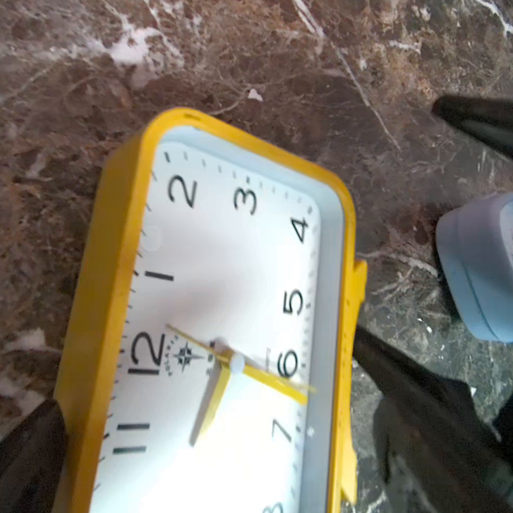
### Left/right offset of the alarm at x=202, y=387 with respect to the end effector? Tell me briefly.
Roughly 0.005 metres left.

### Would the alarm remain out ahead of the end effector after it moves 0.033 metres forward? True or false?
False

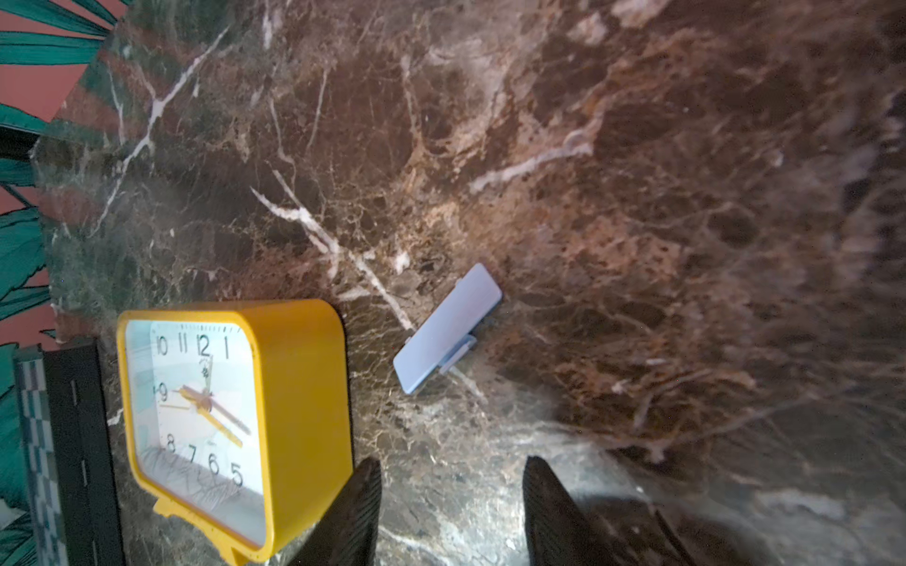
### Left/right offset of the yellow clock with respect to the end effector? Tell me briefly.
Roughly 0.103 metres left.

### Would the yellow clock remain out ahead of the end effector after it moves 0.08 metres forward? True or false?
False

